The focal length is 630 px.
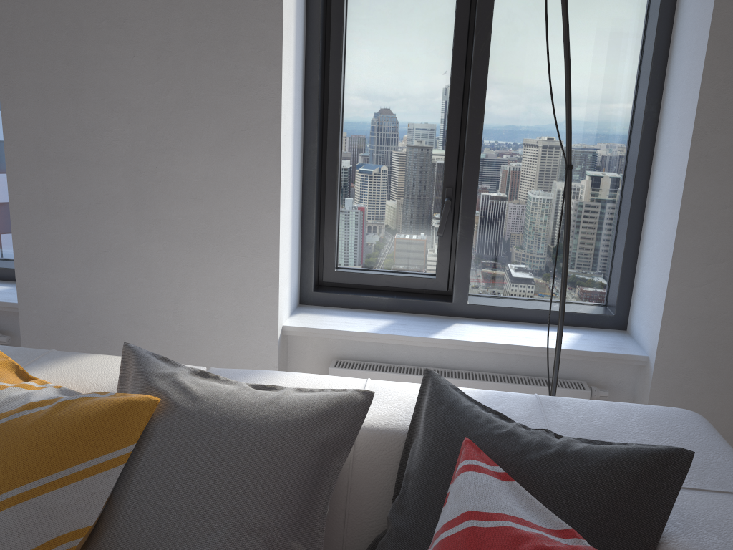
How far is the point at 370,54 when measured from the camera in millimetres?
2468

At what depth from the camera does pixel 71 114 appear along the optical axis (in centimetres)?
219

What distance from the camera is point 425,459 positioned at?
1189 millimetres

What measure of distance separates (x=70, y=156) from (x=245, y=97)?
2.19ft

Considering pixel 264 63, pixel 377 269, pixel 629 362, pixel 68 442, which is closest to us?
pixel 68 442

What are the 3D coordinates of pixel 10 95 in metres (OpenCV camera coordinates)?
(-1.23, -0.62, 2.20)

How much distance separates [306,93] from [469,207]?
29.7 inches

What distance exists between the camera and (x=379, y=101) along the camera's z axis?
2.51 m

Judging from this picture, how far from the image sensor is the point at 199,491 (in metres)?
1.14

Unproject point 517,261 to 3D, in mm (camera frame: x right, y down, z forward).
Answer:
(616, -54, 2585)

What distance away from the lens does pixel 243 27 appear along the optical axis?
2.05 meters

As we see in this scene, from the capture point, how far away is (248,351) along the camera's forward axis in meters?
2.31

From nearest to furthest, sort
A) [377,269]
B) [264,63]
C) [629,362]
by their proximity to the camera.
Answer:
[264,63] < [629,362] < [377,269]

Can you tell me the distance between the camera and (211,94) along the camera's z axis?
211 cm

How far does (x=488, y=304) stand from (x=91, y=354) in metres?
1.49

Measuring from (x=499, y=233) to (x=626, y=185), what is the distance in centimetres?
51

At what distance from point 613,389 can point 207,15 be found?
75.6 inches

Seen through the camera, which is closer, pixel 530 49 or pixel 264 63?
pixel 264 63

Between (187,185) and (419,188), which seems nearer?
(187,185)

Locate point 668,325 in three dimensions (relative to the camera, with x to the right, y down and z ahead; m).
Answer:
(1.00, 0.17, 2.11)

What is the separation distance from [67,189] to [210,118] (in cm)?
59

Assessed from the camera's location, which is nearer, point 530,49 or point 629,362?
point 629,362

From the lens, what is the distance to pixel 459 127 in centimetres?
244
